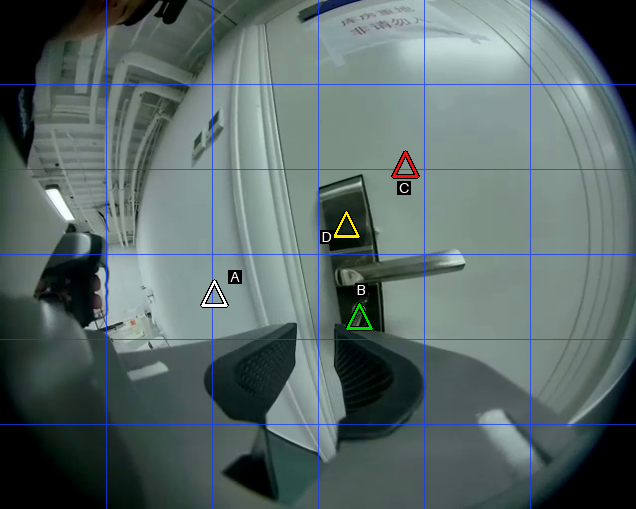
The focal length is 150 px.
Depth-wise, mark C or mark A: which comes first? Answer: Closer: mark C
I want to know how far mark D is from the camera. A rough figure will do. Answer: Maybe 208mm.
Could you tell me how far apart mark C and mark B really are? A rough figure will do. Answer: Roughly 230mm.
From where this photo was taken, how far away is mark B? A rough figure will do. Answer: Mark B sits about 217mm away.
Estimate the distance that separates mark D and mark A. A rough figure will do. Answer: It's about 453mm.
